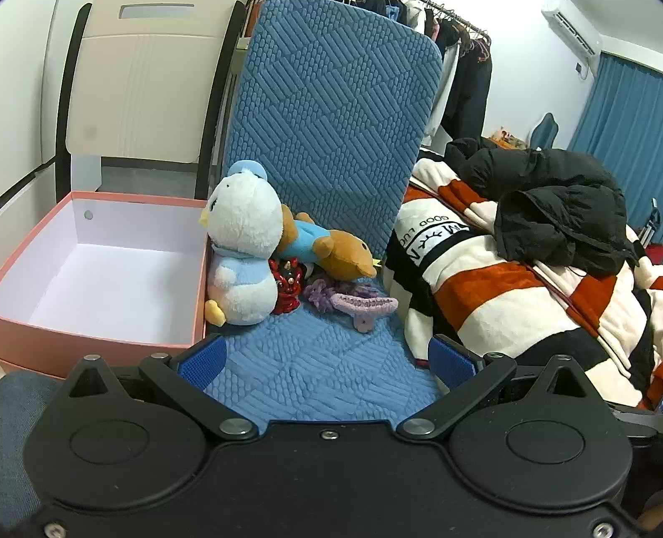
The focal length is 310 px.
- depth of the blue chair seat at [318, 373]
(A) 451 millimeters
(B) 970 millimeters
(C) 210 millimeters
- (A)
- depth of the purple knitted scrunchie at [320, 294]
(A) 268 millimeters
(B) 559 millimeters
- (B)
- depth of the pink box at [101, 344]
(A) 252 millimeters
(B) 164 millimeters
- (A)
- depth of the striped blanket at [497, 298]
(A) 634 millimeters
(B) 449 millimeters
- (B)
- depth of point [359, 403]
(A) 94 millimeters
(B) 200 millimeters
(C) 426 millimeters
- (C)
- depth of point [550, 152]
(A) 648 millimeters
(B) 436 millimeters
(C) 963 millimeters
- (A)
